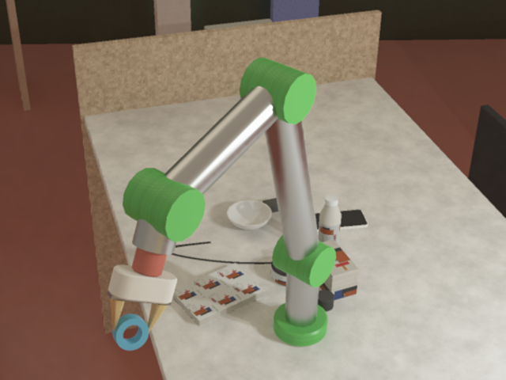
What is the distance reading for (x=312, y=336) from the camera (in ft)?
5.817

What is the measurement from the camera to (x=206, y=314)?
6.029 ft

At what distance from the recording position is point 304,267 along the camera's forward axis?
167.5 cm

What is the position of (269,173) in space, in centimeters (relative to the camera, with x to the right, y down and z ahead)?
(4.4, -4.4, 233.3)

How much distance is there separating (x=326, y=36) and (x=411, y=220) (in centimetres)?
78.1

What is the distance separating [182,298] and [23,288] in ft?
5.133

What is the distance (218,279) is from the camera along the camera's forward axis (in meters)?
1.936

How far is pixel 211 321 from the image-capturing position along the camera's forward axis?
1.847 meters

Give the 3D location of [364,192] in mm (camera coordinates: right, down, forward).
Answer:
(291, 7, 2262)

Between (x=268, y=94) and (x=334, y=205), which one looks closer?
(x=268, y=94)

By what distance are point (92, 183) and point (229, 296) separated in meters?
0.980

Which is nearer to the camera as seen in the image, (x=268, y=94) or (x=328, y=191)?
(x=268, y=94)

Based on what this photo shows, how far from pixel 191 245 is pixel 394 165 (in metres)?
0.647

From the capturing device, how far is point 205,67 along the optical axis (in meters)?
2.622

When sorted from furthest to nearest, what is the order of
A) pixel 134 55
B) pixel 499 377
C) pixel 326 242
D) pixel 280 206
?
pixel 134 55, pixel 326 242, pixel 499 377, pixel 280 206

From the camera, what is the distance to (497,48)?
201.01 inches

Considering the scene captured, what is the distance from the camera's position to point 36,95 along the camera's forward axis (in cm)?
455.8
